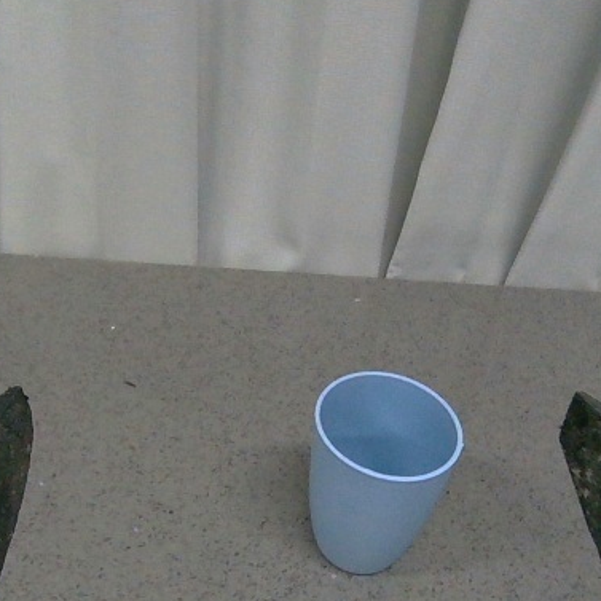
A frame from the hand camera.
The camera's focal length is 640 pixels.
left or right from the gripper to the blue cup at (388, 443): Right.
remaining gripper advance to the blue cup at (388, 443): 8 inches.
